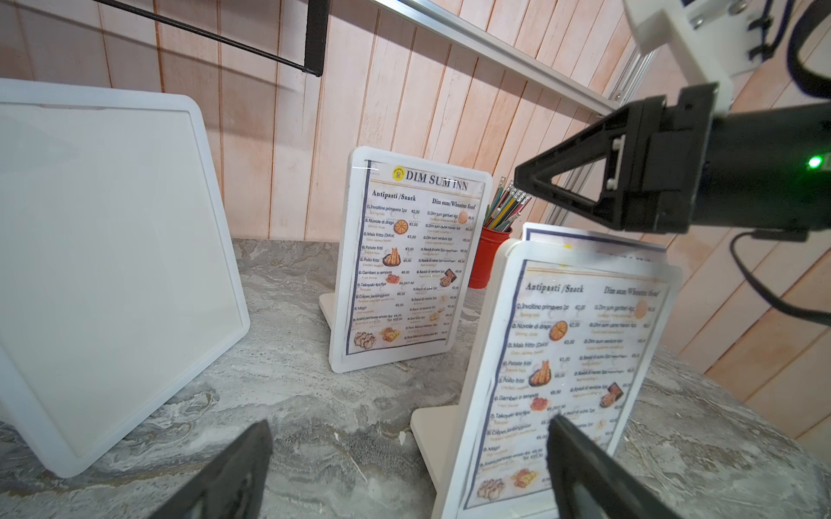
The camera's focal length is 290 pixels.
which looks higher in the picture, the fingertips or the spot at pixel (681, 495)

The fingertips.

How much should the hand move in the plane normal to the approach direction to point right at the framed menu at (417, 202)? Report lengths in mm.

8 right; 13 up

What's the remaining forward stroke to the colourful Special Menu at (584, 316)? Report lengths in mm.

96

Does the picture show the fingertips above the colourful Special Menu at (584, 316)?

No.

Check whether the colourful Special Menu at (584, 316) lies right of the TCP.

Yes.

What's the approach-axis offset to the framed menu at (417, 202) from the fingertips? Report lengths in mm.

210

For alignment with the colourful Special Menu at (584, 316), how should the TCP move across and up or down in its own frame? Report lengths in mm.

117 right; 27 down

